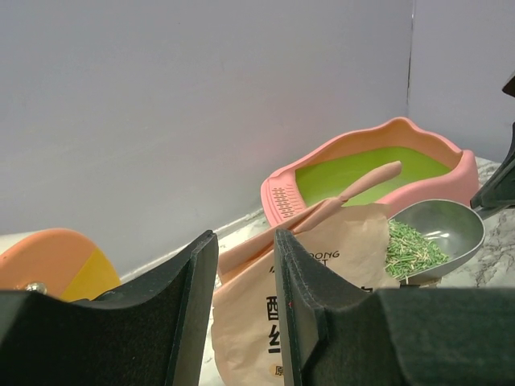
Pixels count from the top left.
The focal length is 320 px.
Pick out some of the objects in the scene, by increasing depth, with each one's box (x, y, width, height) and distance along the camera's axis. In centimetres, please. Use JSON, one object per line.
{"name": "beige paper bag", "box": [212, 203, 187, 183], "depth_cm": 27.6}
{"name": "orange and yellow object", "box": [0, 228, 121, 74], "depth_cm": 37.9}
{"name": "pink plastic litter box", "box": [261, 117, 218, 109], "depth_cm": 61.9}

